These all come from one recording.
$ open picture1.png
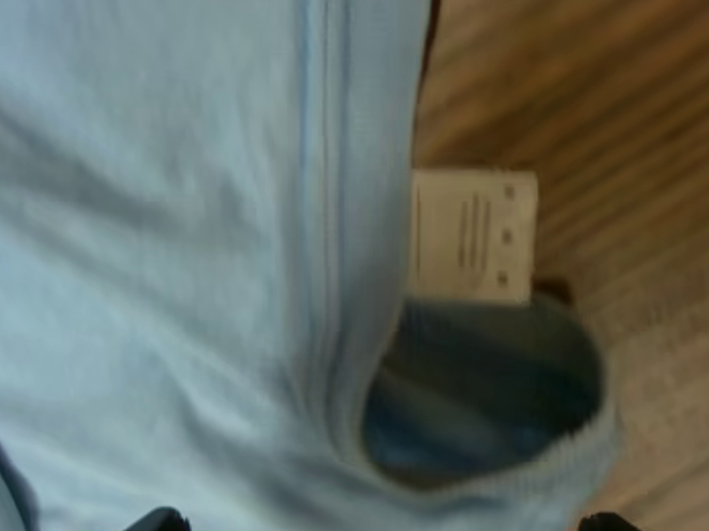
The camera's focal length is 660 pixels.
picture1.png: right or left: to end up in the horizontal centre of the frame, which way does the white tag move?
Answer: left
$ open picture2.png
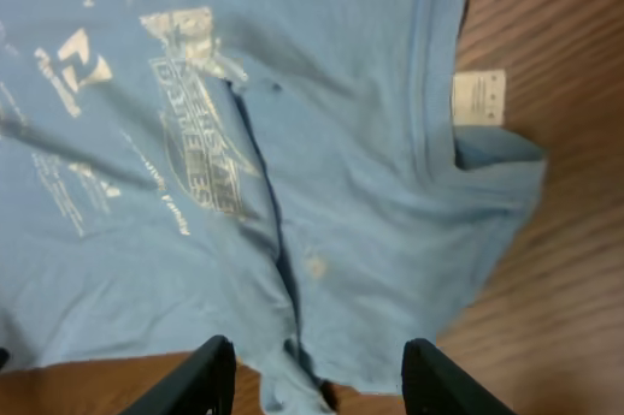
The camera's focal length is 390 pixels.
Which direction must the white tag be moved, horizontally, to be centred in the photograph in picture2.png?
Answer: left
